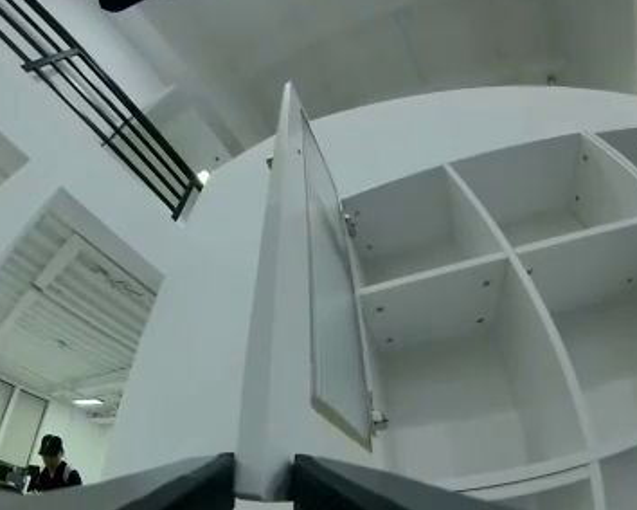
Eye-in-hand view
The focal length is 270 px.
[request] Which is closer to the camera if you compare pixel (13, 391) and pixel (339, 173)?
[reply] pixel (339, 173)
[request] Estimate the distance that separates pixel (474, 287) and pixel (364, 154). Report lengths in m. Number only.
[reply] 1.13
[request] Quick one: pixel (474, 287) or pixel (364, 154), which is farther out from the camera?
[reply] pixel (364, 154)
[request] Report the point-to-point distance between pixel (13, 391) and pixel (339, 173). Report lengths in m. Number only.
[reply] 6.42
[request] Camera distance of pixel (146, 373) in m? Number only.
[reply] 0.96
